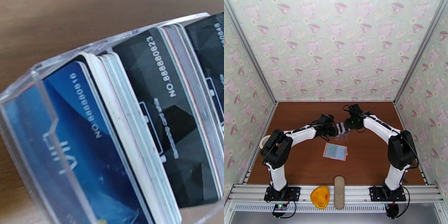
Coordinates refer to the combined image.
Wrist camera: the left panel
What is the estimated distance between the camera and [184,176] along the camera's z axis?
0.098 m

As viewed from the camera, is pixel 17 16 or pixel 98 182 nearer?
pixel 98 182

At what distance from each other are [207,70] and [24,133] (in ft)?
0.298

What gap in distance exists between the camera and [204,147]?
0.098 m

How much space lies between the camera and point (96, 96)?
88 millimetres

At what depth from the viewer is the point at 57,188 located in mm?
107

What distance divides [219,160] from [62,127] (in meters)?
0.070

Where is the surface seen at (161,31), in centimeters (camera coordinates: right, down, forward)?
(2.0, -3.3, 9.6)

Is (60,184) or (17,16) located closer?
(60,184)

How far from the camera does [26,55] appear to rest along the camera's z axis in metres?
0.133

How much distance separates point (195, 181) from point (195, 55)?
0.055 meters

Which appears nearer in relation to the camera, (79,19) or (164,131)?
(164,131)

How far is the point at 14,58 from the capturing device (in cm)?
13.0

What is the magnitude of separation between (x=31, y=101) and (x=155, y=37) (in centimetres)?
5.8

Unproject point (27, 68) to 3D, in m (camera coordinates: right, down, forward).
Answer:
(-0.048, -0.025, 0.133)

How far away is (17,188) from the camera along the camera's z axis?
0.122 meters

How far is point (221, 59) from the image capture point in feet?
0.354
